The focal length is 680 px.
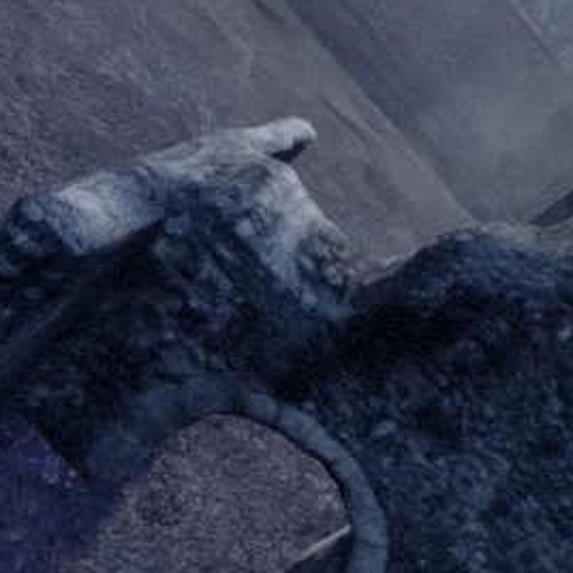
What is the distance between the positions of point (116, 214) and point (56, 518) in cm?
189

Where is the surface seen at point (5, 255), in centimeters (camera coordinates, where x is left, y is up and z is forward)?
(104, 12, 273)

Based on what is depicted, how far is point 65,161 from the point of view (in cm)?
583

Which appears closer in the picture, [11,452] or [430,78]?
[11,452]

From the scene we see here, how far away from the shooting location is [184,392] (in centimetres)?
372

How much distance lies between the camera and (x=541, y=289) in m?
2.86

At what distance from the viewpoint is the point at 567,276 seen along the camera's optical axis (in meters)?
2.80

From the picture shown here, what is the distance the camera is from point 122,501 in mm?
4282

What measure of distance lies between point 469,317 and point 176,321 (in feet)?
4.81

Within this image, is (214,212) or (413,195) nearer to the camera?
(214,212)

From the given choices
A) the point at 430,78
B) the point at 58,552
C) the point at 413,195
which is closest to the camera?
the point at 58,552

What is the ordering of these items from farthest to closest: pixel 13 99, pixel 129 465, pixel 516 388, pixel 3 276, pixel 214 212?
pixel 13 99 > pixel 129 465 > pixel 214 212 > pixel 516 388 > pixel 3 276

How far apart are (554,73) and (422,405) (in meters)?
23.7

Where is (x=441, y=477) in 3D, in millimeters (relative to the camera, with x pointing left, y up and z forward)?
(-785, -949, 3347)

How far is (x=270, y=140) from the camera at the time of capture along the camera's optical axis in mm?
4587

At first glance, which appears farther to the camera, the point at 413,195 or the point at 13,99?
the point at 413,195

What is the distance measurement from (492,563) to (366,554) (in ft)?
2.20

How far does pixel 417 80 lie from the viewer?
18.3 meters

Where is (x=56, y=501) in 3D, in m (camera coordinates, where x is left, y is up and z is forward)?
(1.24, -1.18, 4.01)

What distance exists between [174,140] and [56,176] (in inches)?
72.7

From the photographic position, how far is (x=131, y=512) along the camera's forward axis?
168 inches

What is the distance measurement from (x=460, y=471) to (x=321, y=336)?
95cm

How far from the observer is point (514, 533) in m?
3.27
